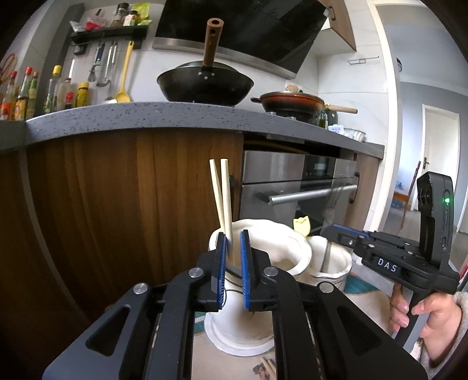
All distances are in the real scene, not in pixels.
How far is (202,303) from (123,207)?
0.977ft

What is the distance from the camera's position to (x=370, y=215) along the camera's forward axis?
0.97 metres

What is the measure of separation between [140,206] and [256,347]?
29.9cm

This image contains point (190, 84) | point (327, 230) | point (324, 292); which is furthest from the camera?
point (190, 84)

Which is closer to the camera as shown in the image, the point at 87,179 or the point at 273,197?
the point at 87,179

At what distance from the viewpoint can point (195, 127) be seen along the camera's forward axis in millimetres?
293

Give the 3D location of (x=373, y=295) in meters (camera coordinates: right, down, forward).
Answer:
(0.262, 0.192, 0.220)

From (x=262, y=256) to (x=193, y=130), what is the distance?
28.2 cm

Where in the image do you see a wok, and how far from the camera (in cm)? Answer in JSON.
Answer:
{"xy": [205, 84], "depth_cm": 46.7}

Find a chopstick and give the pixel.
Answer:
(225, 201)

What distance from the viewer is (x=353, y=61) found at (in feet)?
2.72

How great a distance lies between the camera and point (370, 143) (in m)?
0.90

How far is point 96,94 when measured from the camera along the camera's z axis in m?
0.54

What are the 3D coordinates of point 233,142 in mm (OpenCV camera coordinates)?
(0, -105, 364)

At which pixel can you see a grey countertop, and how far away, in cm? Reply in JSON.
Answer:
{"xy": [146, 119], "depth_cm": 24.5}

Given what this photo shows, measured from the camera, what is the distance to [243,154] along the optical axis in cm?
38.7

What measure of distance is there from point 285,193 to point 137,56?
0.91m

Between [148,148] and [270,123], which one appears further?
[270,123]

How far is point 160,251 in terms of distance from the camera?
0.35m

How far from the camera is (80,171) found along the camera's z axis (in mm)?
230
